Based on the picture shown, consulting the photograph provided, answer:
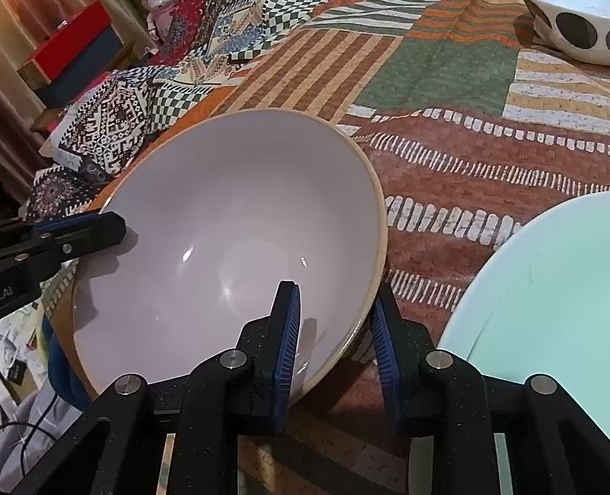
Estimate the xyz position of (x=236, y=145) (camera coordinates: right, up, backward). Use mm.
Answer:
(-38, 55, -182)

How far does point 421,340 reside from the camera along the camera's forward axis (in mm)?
89

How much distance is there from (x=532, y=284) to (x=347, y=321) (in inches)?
2.75

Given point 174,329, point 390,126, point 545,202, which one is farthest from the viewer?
point 390,126

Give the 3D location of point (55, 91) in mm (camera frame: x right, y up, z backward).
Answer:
(-656, 374, -655)

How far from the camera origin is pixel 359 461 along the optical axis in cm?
10.9

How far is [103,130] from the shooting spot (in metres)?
0.574

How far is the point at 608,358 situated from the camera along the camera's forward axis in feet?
0.301

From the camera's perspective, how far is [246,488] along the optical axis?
116 millimetres

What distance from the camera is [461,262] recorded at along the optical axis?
141 mm

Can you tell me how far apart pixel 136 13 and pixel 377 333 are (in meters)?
1.743

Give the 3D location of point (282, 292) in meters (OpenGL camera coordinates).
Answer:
(-0.007, -0.015, -0.112)

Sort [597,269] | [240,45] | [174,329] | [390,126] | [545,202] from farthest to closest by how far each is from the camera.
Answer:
1. [240,45]
2. [390,126]
3. [174,329]
4. [545,202]
5. [597,269]

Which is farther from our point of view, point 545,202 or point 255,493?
point 545,202

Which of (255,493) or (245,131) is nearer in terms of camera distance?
(255,493)

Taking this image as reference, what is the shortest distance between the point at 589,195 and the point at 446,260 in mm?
74

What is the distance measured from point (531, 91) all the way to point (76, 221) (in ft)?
0.926

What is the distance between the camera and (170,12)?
0.712 metres

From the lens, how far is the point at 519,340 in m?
0.103

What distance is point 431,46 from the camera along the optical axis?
0.783 feet

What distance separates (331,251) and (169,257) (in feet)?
0.317

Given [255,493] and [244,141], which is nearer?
[255,493]
